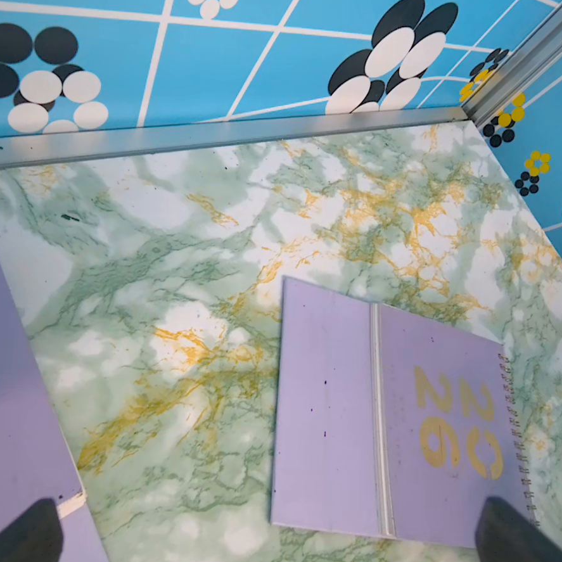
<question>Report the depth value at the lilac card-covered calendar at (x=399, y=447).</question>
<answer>30.2 cm.</answer>
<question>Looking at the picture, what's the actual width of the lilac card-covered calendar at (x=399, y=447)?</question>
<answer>15.9 cm.</answer>
